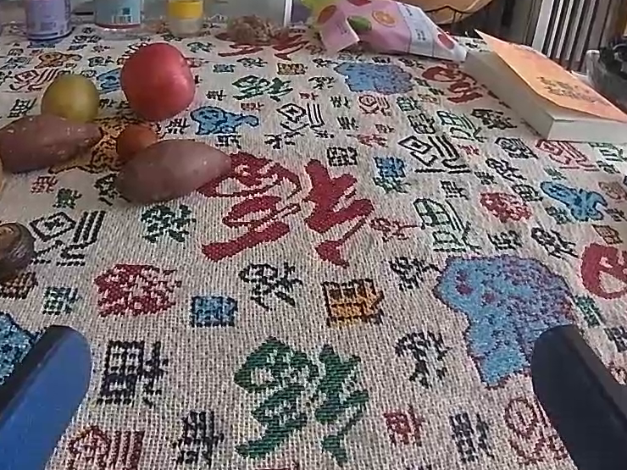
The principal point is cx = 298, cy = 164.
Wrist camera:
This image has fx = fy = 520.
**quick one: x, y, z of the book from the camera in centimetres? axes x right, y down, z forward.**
(26.3, -9.0, 50.8)

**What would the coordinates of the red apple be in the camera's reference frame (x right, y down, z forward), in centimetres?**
(-12.3, -8.1, 40.8)

